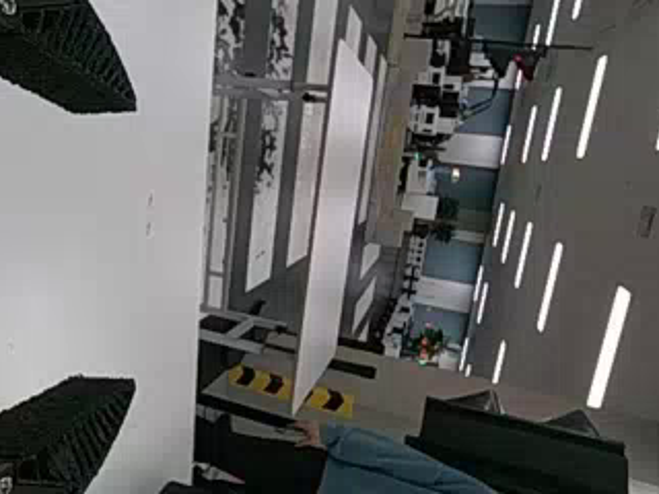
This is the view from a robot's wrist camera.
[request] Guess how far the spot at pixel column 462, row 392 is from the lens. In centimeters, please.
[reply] about 298.2 centimeters
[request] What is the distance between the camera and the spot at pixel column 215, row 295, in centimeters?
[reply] about 232.9 centimeters
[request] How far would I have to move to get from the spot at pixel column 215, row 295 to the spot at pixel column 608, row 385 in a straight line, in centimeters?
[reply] about 349.5 centimeters
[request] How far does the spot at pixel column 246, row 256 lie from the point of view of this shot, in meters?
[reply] about 2.695 meters
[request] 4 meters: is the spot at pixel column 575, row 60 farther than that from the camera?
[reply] yes
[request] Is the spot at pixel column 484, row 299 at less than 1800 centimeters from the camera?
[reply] yes
